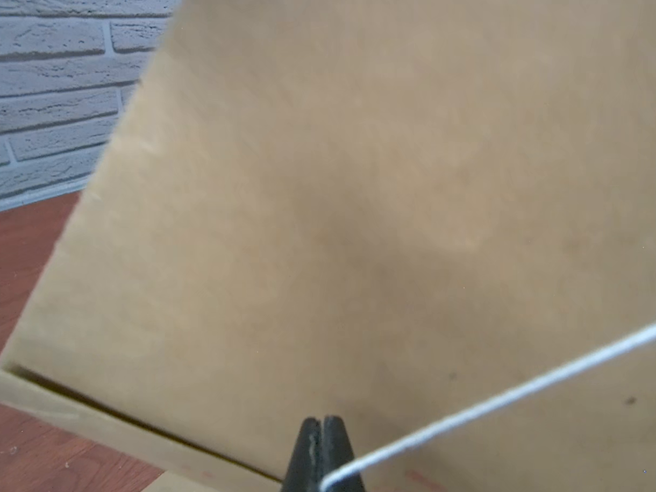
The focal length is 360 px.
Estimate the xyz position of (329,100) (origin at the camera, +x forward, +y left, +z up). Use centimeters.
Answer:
(7.2, 0.0, 2.7)

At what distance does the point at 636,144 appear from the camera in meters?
0.070

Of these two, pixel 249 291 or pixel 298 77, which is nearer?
pixel 298 77

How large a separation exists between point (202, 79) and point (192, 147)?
0.046 feet

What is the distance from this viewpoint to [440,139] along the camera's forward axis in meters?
0.074

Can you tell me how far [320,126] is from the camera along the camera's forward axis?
7.5 centimetres

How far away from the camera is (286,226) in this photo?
0.089 m

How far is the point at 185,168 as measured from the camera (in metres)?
0.082

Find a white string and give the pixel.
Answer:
[610, 354]

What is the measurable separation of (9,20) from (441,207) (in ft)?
1.938

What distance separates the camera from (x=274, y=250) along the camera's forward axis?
0.093m

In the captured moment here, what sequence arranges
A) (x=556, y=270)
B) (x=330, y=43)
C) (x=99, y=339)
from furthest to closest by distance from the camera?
1. (x=99, y=339)
2. (x=556, y=270)
3. (x=330, y=43)

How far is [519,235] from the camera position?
83 millimetres

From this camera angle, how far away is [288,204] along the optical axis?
0.086m

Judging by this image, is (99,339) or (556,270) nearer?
(556,270)

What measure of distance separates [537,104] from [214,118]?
0.065m

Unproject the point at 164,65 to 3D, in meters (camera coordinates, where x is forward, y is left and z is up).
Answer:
(0.072, 0.033, 0.034)

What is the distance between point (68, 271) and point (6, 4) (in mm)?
521
